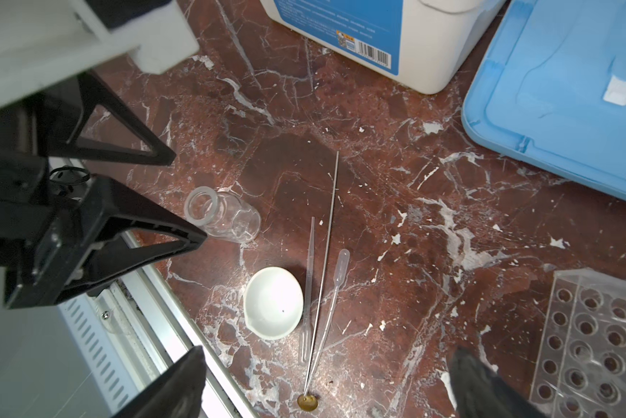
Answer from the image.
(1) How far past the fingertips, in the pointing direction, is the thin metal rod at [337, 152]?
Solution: 231 millimetres
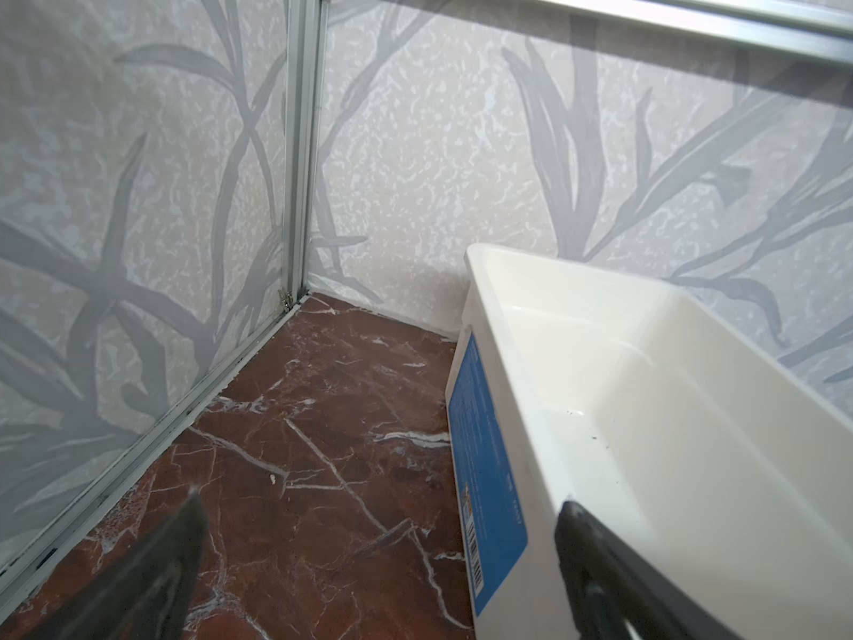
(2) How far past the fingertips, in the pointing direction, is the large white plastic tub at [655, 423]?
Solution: 211 millimetres
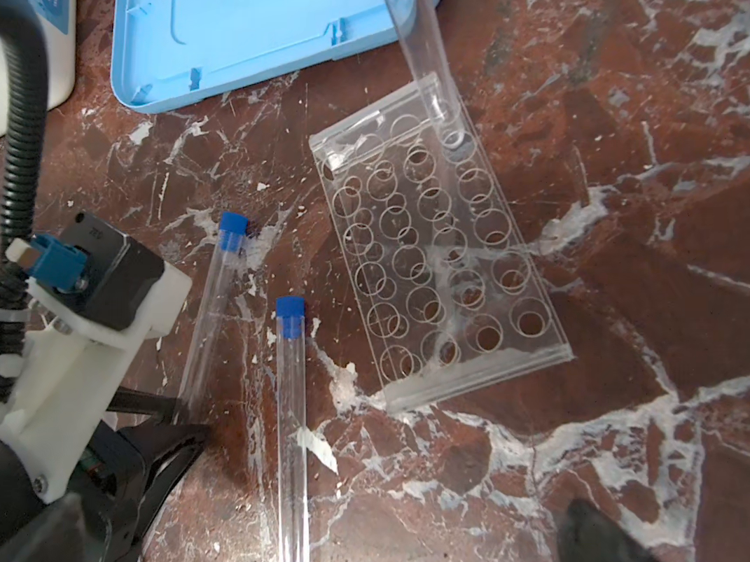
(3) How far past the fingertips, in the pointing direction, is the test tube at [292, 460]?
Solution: 114 millimetres
